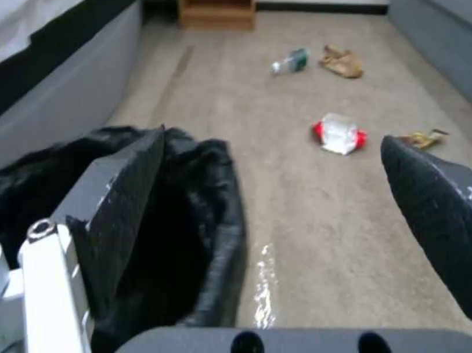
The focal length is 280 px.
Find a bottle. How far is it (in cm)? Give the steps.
Location: (291, 61)
Opposite edges: (272, 69), (308, 57)
Span in pixels = √((308 − 272)² + (69 − 57)²) = 38 px
Actual span ≈ 15.6 cm
Depth = focal length × actual span ÷ span in pixels = 280 × 15.6 ÷ 38 = 114.9 cm
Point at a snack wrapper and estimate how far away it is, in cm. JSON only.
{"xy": [425, 138], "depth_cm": 82.4}
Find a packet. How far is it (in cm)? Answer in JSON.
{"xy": [339, 133], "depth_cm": 79.4}
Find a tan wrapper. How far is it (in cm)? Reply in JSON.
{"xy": [341, 61], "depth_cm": 114.9}
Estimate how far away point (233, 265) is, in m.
0.217
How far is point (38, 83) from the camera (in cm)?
63.3
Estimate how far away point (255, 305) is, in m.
0.492
